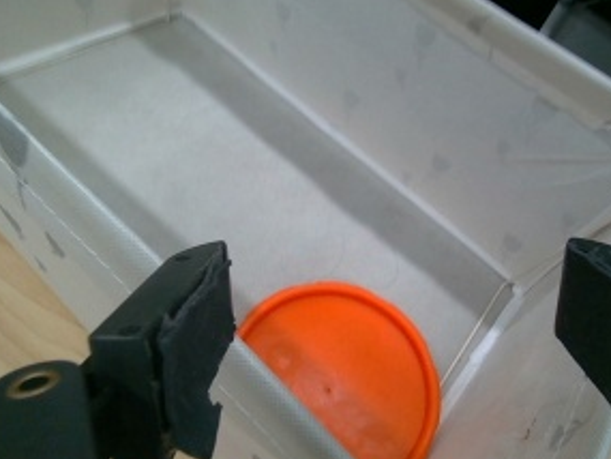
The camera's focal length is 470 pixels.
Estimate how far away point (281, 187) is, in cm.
40.6
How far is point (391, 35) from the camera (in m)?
0.368
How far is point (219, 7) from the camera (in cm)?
47.0
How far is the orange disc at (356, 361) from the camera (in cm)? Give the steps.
Real span: about 13.0 cm
Edges: (287, 289), (430, 440)
Span in pixels = sqrt((430 - 287)^2 + (440 - 289)^2) = 208 px
Depth = focal length * real span / span in pixels = 470 * 13.0 / 208 = 29.4 cm
